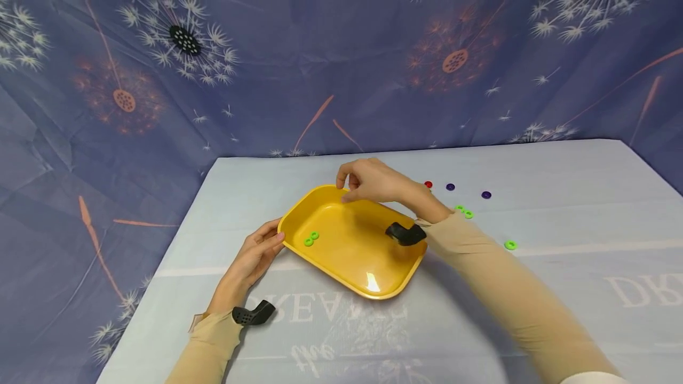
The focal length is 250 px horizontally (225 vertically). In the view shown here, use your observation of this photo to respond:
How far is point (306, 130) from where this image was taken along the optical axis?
55.2 centimetres

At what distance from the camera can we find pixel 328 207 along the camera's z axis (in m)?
0.520

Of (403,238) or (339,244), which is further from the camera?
(339,244)

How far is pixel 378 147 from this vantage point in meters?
0.614

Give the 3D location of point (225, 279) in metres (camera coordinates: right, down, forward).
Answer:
(-0.183, 0.154, 0.394)

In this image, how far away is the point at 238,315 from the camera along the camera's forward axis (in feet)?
1.210

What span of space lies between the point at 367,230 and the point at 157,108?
1.658 feet

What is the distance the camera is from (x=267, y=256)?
451 millimetres

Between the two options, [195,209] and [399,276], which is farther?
[195,209]

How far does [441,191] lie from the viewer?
1.736 ft

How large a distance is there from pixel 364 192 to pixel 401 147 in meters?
0.328

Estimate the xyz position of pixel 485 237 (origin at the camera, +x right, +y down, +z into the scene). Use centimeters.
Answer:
(16.4, 5.6, 28.0)

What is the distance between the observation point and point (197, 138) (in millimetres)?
588

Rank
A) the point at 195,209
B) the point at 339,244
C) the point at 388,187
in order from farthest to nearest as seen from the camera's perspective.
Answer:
the point at 195,209, the point at 339,244, the point at 388,187

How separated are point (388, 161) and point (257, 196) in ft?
1.099

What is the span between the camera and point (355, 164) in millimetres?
355

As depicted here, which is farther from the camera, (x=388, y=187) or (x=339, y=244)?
(x=339, y=244)

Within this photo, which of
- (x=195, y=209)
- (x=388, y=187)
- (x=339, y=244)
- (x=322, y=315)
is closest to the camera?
(x=388, y=187)

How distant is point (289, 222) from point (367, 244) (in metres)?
0.153

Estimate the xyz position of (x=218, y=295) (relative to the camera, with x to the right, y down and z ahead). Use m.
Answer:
(-0.190, 0.177, 0.385)

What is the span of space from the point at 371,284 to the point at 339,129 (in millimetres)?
353

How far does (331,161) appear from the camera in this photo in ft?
2.189

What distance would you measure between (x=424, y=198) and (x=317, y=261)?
0.241 metres
